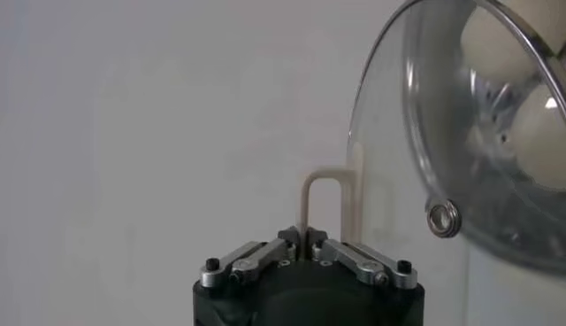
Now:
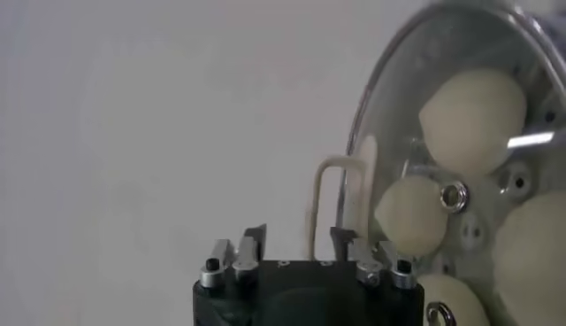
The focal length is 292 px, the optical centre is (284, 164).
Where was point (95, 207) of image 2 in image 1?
[131, 139]
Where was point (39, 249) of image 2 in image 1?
[91, 189]
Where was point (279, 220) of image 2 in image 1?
[323, 117]
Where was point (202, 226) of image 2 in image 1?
[243, 138]
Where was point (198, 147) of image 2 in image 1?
[220, 54]
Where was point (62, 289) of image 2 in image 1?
[123, 222]
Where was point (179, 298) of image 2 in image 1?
[235, 213]
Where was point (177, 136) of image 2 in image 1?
[194, 46]
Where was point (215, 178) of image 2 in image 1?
[245, 84]
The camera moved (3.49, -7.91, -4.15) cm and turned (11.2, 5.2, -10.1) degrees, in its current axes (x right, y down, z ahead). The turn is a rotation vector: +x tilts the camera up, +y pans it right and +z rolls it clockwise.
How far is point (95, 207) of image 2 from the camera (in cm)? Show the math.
Same point in image 1: (131, 139)
Lens distortion: small
Without the rotation = (131, 139) rotated by (-11.2, -5.2, 10.1) degrees = (99, 166)
Shift in y = 166 - 207 = -41 px
Pixels from centre = 166 - 164 = 2 px
Depth = (focal length × move down - pixels from centre × move ahead) / shift = (292 × (-7.91) - 2 × (-4.15)) / (-41) = (-2309.72 - (-8.3)) / (-41) = -2301.42 / (-41) = 56.1 cm
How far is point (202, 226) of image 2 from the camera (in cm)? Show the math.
Same point in image 1: (243, 138)
Lens distortion: small
Without the rotation = (243, 138) rotated by (-11.2, -5.2, 10.1) degrees = (216, 186)
Shift in y = 186 - 226 = -40 px
Pixels from centre = 186 - 164 = 22 px
Depth = (focal length × move down - pixels from centre × move ahead) / shift = (292 × (-7.91) - 22 × (-4.15)) / (-40) = (-2309.72 - (-91.3)) / (-40) = -2218.42 / (-40) = 55.5 cm
